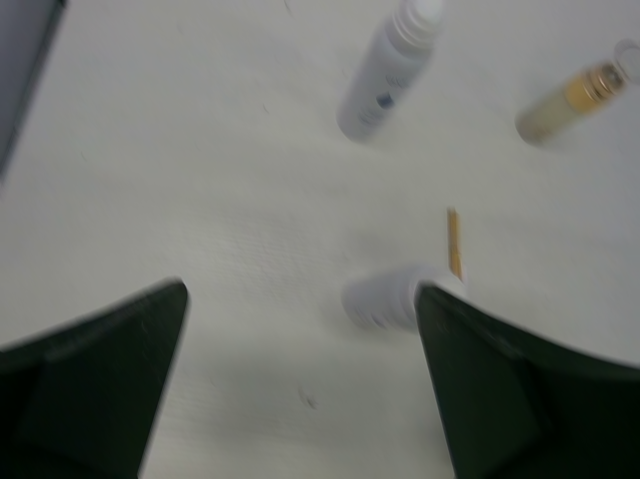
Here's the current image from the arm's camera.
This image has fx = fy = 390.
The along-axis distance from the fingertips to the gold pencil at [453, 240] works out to 16.3cm.
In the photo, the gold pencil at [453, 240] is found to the right of the gripper.
